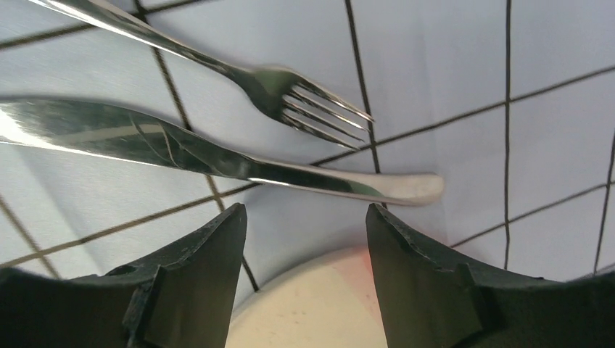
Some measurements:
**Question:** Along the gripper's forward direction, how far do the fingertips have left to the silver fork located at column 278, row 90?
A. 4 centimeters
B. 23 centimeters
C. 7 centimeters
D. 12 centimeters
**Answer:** A

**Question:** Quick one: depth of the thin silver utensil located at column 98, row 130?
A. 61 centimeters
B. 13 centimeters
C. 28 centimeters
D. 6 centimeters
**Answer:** B

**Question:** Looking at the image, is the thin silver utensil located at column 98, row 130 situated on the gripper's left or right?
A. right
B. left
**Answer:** B

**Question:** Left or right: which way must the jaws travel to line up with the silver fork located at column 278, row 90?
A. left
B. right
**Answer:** A

